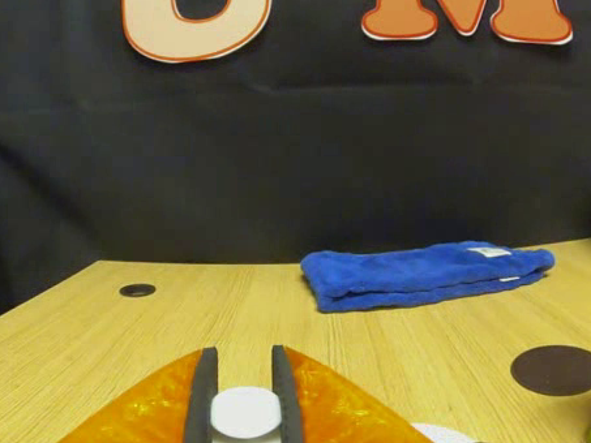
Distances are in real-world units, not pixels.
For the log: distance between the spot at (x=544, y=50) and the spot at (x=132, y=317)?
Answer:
approx. 81.8 cm
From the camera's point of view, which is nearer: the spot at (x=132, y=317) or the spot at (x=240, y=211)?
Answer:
the spot at (x=132, y=317)
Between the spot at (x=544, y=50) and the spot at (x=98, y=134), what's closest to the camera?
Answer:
the spot at (x=544, y=50)
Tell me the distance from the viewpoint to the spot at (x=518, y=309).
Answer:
approx. 49.9 cm
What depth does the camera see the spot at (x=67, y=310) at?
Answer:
approx. 53.2 cm
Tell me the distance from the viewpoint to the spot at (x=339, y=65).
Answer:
approx. 62.2 cm
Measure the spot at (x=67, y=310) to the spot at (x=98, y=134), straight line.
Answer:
approx. 37.6 cm
